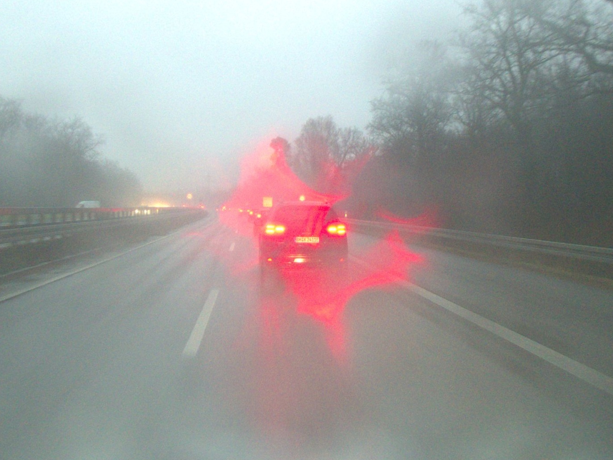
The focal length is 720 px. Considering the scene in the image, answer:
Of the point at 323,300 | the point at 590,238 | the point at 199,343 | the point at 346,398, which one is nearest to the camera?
the point at 346,398

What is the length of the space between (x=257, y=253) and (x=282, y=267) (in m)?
0.56

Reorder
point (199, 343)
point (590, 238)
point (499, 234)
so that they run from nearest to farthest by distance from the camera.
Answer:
point (199, 343) → point (590, 238) → point (499, 234)

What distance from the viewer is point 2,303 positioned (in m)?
11.5

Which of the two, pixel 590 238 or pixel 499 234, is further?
pixel 499 234

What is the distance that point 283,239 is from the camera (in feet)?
44.4

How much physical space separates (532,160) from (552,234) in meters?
38.1

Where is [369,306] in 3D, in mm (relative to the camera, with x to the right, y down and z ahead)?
(1192, 1367, 13640)

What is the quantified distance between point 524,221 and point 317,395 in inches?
1167

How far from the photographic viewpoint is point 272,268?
1363 centimetres

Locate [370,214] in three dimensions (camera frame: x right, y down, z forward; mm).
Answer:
(1213, -274, 13665)

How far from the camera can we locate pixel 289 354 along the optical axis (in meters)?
7.69

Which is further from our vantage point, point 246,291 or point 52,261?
point 52,261

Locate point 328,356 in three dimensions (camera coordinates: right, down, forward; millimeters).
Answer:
(227, 1265, 7613)

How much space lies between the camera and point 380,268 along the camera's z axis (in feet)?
45.0

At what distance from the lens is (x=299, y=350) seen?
7780 mm

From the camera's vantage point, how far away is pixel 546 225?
28.2 metres

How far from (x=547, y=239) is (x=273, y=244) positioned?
688 inches

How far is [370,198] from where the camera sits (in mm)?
13619

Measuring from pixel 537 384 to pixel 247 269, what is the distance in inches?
312

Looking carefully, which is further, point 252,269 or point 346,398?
point 252,269

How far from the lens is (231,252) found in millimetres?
13516

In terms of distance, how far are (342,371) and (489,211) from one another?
2859 cm
